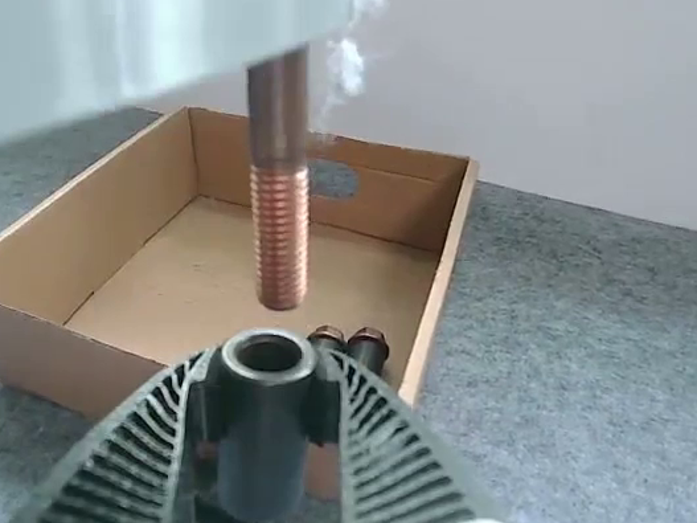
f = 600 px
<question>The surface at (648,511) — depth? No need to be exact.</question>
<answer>Maybe 25 cm.</answer>
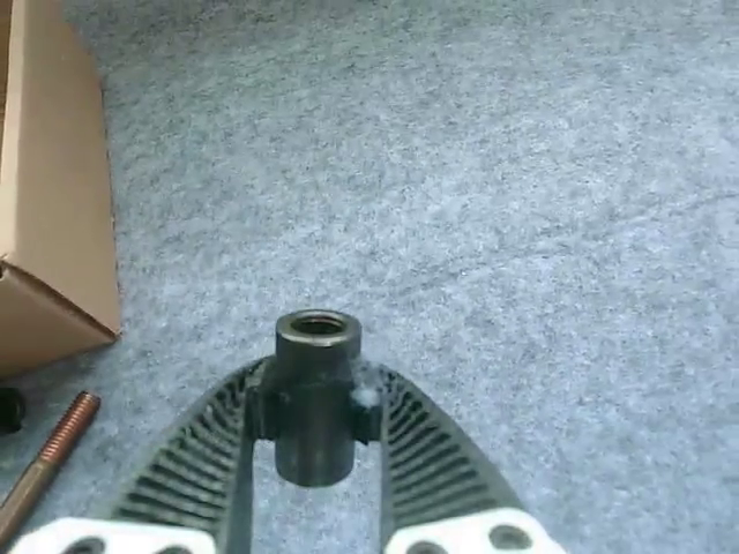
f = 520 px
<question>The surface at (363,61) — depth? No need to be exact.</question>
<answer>Maybe 29 cm.</answer>
